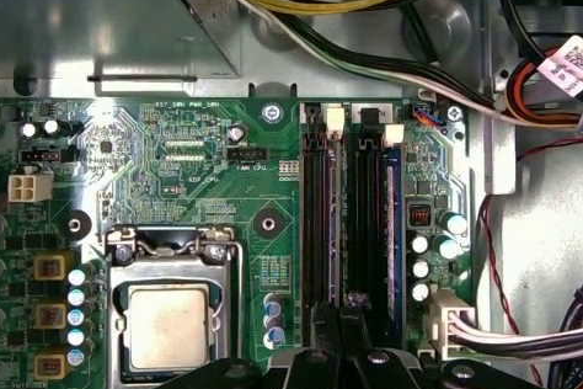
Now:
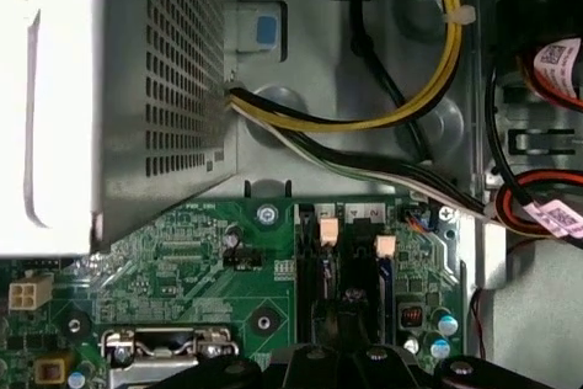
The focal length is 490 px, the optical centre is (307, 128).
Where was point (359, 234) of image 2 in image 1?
[367, 123]
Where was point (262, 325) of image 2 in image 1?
[266, 226]
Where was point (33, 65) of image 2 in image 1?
out of view
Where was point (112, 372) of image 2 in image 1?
[113, 270]
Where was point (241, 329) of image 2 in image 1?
[245, 230]
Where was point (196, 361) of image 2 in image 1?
[199, 260]
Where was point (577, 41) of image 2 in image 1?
out of view
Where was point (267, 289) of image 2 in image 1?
[272, 190]
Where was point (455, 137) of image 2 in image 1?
[464, 41]
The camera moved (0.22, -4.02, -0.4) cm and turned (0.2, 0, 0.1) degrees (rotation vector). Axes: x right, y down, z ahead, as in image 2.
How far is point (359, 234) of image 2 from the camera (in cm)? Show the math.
In image 1: (367, 123)
Lens distortion: small
Corrected for the turn = (367, 123) rotated by (-0.2, 0, -0.1) degrees = (367, 125)
Parallax in y = 125 - 234 = -109 px
Pixels from centre = 125 - 128 = -3 px
Depth = (focal length * move down - pixels from centre * move ahead) / parallax = (490 * (-4.02) - (-3) * (-0.4)) / (-109) = (-1969.8 - 1.2) / (-109) = -1971 / (-109) = 18.1 cm
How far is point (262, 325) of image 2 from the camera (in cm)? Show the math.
In image 1: (266, 226)
Lens distortion: small
Corrected for the turn = (266, 226) rotated by (-0.2, 0, -0.1) degrees = (266, 228)
Parallax in y = 228 - 325 = -97 px
Pixels from centre = 228 - 128 = 100 px
Depth = (focal length * move down - pixels from centre * move ahead) / parallax = (490 * (-4.02) - 100 * (-0.4)) / (-97) = (-1969.8 - (-40)) / (-97) = -1929.8 / (-97) = 19.9 cm
